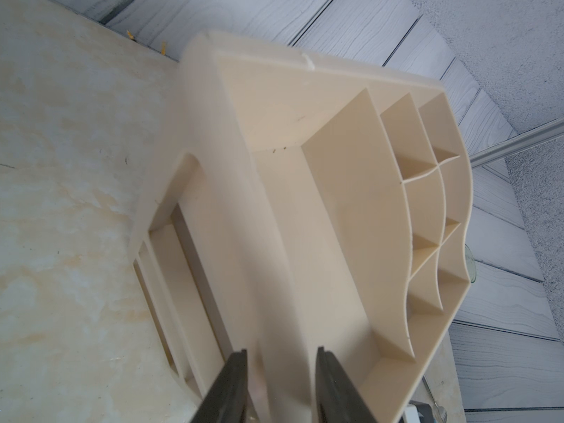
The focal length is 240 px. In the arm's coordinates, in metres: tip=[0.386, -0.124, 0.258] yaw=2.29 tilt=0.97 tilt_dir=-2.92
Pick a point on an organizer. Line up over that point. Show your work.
Organizer: at (348, 215)
Spot straight below the gripper: (275, 358)
Error right in the picture ≈ 0.054 m
Error up in the picture ≈ 0.069 m
Picture right, in the arm's axes = (cos(yaw), sin(yaw)) = (cos(2.29), sin(2.29)) = (-0.659, 0.752)
Picture up, in the arm's axes = (-sin(yaw), cos(yaw)) = (-0.752, -0.659)
Move = error right × picture right + error up × picture up = 0.054 × (-0.659, 0.752) + 0.069 × (-0.752, -0.659) = (-0.087, -0.005) m
New position = tip + move = (0.386, -0.124) + (-0.087, -0.005) = (0.299, -0.129) m
Length of the move = √((-0.087)² + (-0.005)²) = 0.087 m
Lined up before moving (within 0.02 m)? 0.087 ≥ 0.02, so no
